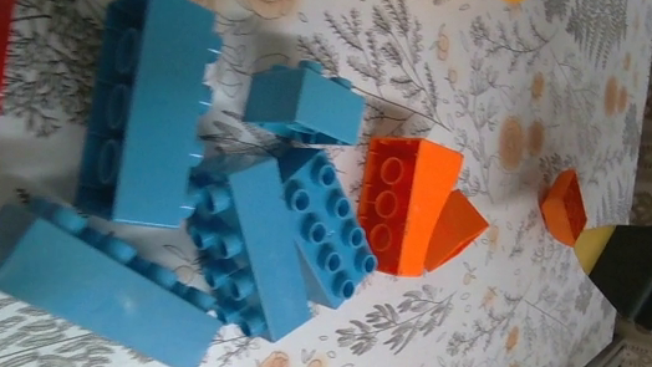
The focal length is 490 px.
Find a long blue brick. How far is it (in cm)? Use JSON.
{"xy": [40, 253], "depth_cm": 11.5}
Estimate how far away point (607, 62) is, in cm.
46.6
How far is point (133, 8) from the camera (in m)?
0.14
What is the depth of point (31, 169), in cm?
13.8
